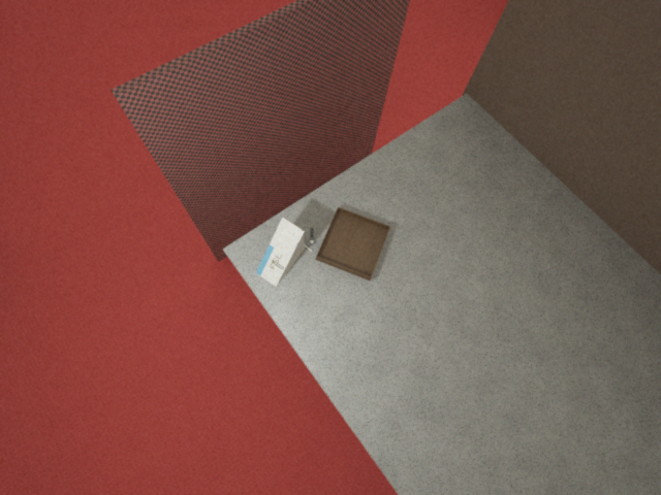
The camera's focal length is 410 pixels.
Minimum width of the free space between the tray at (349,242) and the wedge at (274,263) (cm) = 4
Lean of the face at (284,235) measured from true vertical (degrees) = 47
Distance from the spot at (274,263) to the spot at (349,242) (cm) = 20
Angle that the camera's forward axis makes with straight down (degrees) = 22
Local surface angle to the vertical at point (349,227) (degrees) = 90
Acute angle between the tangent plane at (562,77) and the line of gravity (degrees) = 0
